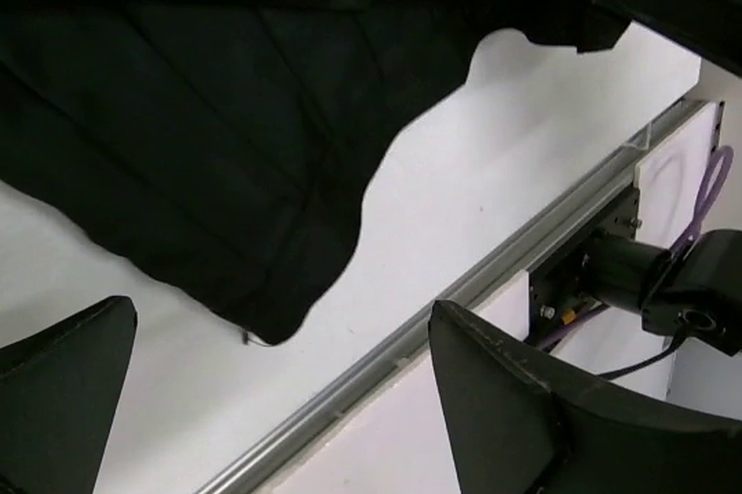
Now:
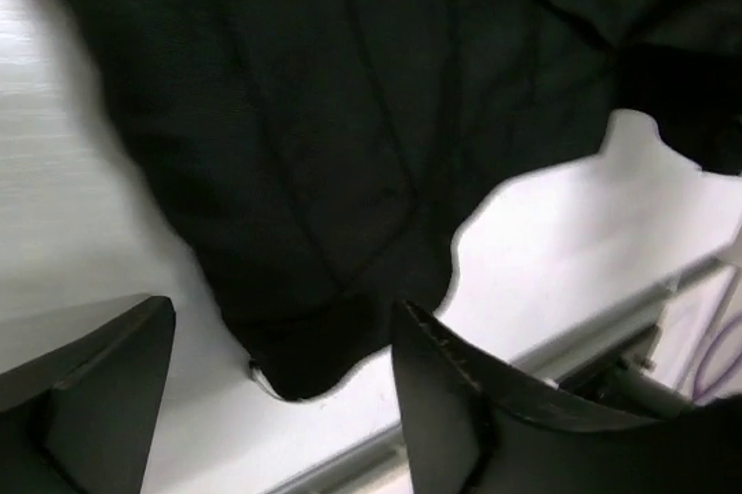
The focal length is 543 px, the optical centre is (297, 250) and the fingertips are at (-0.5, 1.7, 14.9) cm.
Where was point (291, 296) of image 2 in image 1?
[234, 289]
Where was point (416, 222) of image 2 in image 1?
[311, 210]
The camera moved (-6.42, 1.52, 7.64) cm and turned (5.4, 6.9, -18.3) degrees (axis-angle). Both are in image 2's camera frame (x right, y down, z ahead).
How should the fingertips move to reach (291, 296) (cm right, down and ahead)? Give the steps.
Same point in image 1: (234, 289)
Lens distortion: small
Without the rotation = (234, 289) rotated by (-5.4, -6.9, 18.3) degrees = (149, 308)
Shift in x = 149 - 291 = -142 px
Pixels from centre = 149 - 297 = -148 px
Depth = (focal length · move right - pixels from centre · move ahead) / shift = (543 · (-6.42) - (-148) · 7.64) / (-142) = (-3486.06 - (-1130.72)) / (-142) = -2355.34 / (-142) = 16.6 cm
Right of the camera = (x - centre x) · depth / focal length = (291 - 297) · 16.6 / 543 = -0.2 cm
Down from the camera = (y - centre y) · depth / focal length = (296 - 250) · 16.6 / 543 = 1.4 cm
Offset = (right, down, depth) - fingertips = (-0.2, 1.4, 16.6) - (-0.5, 1.7, 14.9) = (0.3, -0.3, 1.7) cm
If I closed now, would that point be between the fingertips? maybe
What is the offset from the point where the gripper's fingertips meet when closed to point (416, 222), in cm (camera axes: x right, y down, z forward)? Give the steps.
Same point in image 1: (311, 210)
Lens distortion: small
Without the rotation = (311, 210) rotated by (-5.4, -6.9, 18.3) degrees = (250, 256)
Shift in x = 250 - 416 = -166 px
Pixels from centre = 250 - 297 = -47 px
Depth = (focal length · move right - pixels from centre · move ahead) / shift = (543 · (-6.42) - (-47) · 7.64) / (-166) = (-3486.06 - (-359.08)) / (-166) = -3126.98 / (-166) = 18.8 cm
Right of the camera = (x - centre x) · depth / focal length = (416 - 297) · 18.8 / 543 = 4.1 cm
Down from the camera = (y - centre y) · depth / focal length = (222 - 250) · 18.8 / 543 = -1.0 cm
Offset = (right, down, depth) - fingertips = (4.1, -1.0, 18.8) - (-0.5, 1.7, 14.9) = (4.6, -2.7, 3.9) cm
If I closed now, would that point be between the fingertips? no
